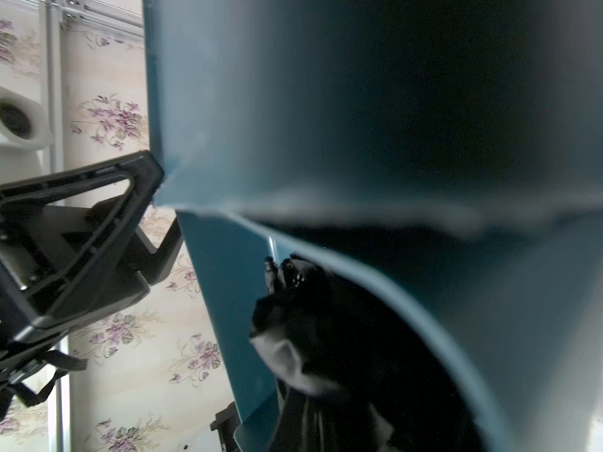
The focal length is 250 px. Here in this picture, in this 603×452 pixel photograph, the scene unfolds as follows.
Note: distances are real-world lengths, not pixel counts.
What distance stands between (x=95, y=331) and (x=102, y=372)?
0.273 ft

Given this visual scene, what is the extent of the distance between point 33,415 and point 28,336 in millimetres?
619

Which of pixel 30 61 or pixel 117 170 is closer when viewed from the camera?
pixel 117 170

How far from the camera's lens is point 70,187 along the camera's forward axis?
4.81 inches

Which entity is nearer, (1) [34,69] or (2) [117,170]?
(2) [117,170]

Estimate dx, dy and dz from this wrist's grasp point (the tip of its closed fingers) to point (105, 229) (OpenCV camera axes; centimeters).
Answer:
(-9.6, -4.9, 2.7)

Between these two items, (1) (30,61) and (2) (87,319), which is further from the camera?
(1) (30,61)

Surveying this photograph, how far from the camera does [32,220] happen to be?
11.9 cm

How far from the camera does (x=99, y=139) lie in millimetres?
593

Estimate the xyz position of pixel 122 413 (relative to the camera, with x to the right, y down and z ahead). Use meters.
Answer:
(-0.389, 0.382, 0.571)

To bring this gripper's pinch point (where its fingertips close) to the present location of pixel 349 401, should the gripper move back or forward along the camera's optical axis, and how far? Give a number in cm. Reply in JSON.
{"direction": "back", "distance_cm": 4.0}

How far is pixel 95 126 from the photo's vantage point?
59.1cm

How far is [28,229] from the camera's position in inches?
4.60

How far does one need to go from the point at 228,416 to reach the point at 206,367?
295 millimetres

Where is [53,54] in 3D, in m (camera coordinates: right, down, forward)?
(-0.536, -0.346, 0.570)

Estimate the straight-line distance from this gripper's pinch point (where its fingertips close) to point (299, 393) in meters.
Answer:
0.03

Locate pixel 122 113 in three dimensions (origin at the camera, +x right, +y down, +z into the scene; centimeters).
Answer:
(-42.3, -24.9, 61.7)

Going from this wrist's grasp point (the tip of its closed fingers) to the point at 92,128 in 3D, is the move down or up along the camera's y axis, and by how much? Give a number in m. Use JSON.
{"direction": "up", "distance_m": 0.256}

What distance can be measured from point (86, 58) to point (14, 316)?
2.365ft

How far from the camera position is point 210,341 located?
2.184 feet

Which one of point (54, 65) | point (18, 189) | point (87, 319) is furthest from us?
point (54, 65)

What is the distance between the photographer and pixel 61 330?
0.13 m

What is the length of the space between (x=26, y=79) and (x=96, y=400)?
0.65 meters

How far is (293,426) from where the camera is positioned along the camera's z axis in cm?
6.1

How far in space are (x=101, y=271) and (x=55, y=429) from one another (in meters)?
0.63

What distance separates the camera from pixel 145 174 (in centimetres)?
12.3

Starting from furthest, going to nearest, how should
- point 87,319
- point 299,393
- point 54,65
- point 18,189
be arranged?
point 54,65 → point 87,319 → point 18,189 → point 299,393
